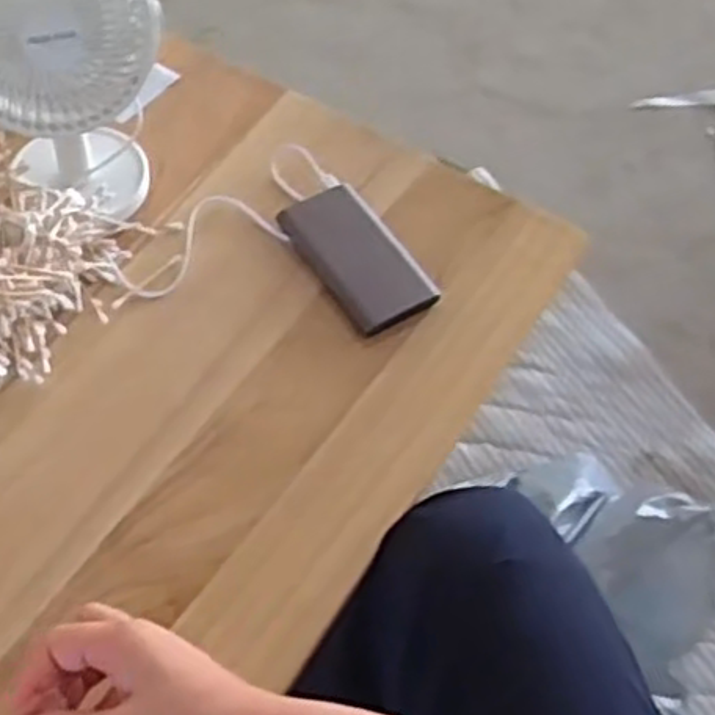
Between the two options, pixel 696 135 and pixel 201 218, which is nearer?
pixel 201 218

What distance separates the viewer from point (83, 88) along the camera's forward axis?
0.705m

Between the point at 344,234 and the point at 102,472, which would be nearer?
the point at 102,472

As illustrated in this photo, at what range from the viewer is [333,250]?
794 mm

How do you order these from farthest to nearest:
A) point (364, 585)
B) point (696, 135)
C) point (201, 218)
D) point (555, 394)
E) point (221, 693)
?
1. point (696, 135)
2. point (555, 394)
3. point (201, 218)
4. point (364, 585)
5. point (221, 693)

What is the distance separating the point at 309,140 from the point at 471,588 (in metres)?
0.428

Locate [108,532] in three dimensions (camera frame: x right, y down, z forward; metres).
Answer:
(-0.162, 0.112, 0.653)

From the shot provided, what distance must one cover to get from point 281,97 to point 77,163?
0.199 meters

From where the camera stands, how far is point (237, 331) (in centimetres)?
75.1

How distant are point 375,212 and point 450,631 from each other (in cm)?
35.2

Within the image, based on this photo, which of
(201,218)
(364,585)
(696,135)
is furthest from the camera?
(696,135)

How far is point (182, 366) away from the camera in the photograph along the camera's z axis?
0.729 metres

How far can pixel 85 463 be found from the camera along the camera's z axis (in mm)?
682

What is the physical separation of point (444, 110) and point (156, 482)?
1.035 m

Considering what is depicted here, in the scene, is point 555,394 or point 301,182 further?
point 555,394

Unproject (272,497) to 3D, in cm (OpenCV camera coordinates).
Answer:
(-5.8, 9.2, 67.6)

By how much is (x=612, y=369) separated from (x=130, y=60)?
0.841 metres

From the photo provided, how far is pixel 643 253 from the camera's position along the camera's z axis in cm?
145.6

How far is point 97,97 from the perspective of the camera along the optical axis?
71.1 cm

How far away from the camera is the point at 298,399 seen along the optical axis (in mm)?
717

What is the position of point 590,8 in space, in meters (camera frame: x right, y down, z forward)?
(0.412, -0.628, 1.831)

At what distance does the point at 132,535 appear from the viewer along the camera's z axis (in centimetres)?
65.5

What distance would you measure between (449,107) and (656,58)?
1.481 ft
